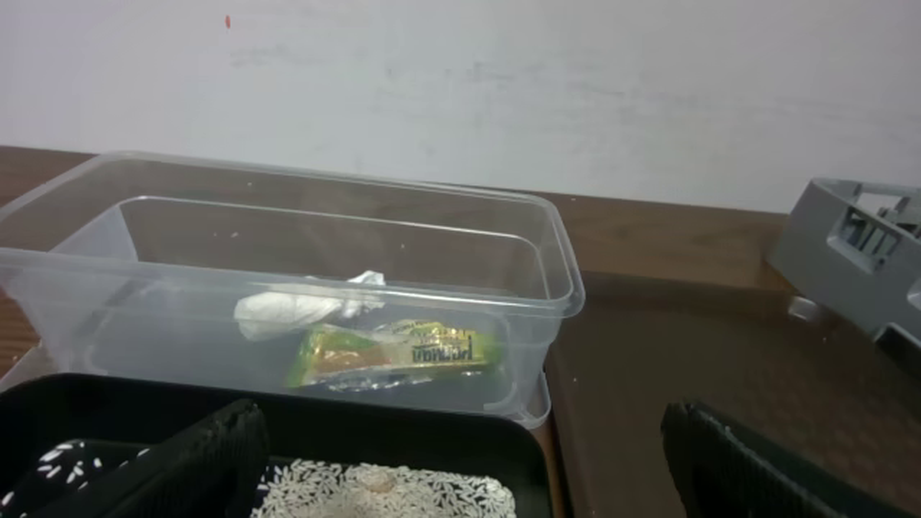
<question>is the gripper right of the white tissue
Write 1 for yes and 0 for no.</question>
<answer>1</answer>
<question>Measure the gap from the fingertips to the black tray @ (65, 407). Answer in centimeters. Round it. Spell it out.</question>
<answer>twenty-five centimetres</answer>
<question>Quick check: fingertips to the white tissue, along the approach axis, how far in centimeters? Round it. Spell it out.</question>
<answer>fourteen centimetres</answer>
